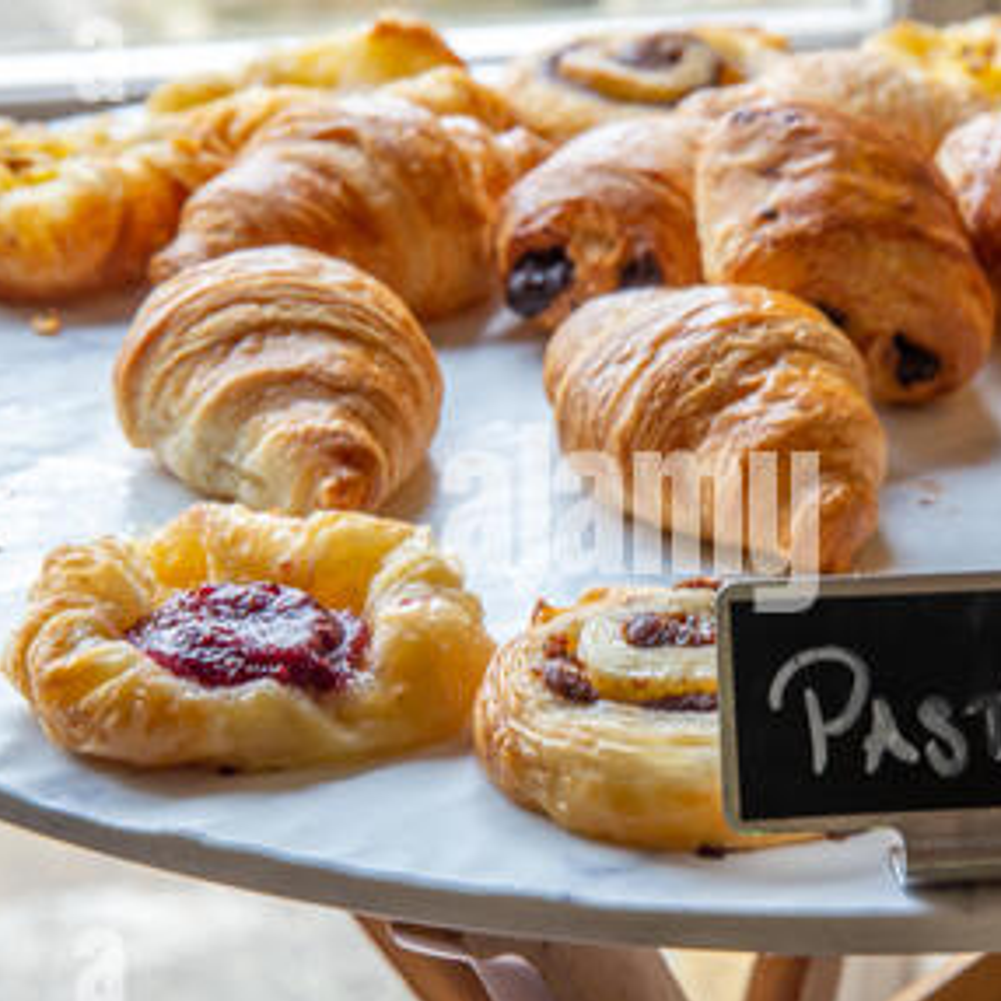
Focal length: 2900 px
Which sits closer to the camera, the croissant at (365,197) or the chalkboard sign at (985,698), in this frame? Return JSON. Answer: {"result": "chalkboard sign"}
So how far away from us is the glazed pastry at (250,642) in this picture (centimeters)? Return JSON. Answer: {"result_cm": 59.5}
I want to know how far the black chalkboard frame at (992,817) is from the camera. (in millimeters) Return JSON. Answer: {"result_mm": 525}
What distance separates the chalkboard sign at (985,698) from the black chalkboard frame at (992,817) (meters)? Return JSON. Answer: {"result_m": 0.023}
